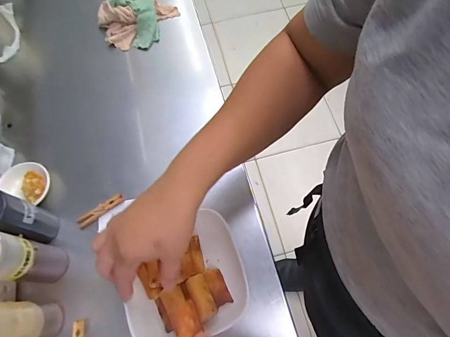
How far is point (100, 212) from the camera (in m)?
0.472
